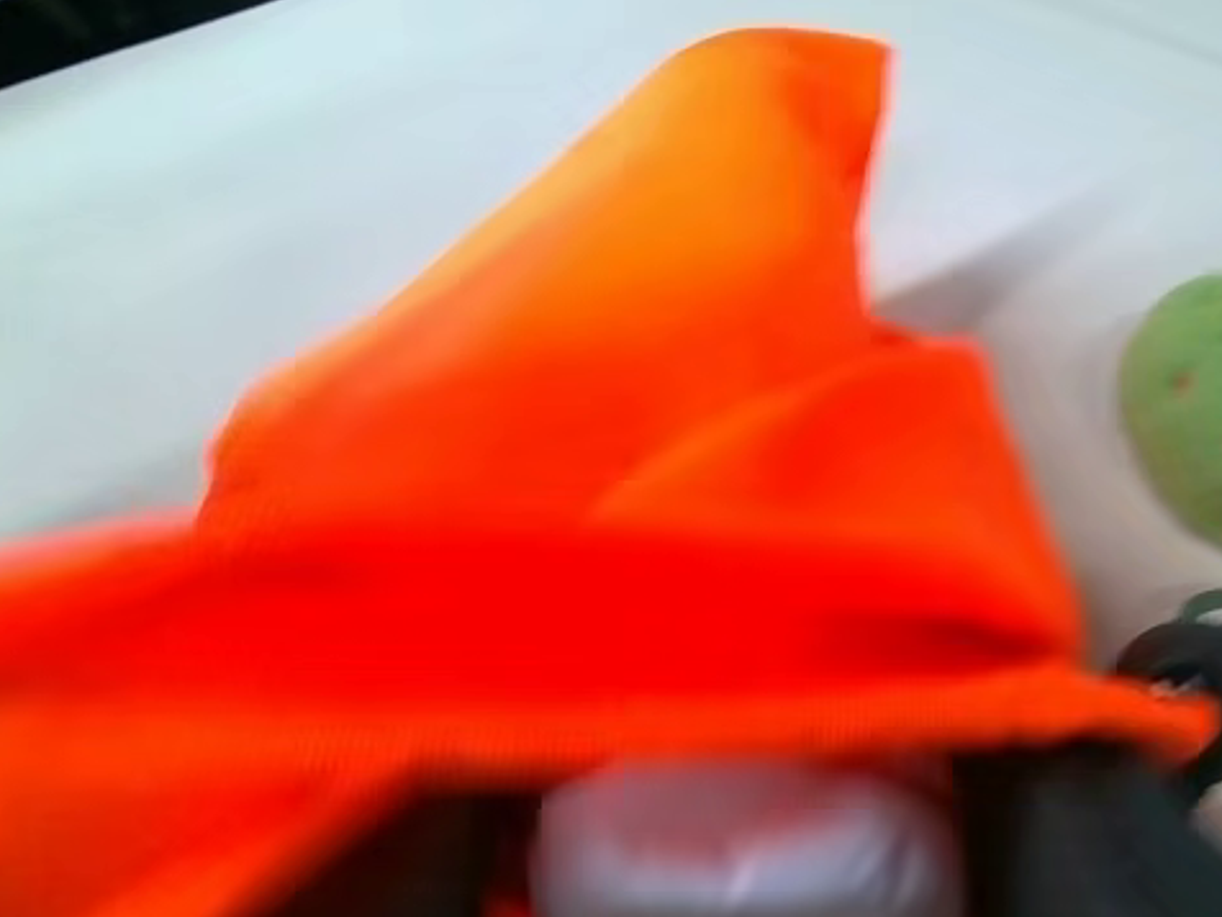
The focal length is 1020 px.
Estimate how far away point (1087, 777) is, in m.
0.070
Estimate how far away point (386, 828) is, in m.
0.073
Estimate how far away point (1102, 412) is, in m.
0.175
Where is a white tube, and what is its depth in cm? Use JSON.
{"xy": [745, 892], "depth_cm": 7.1}
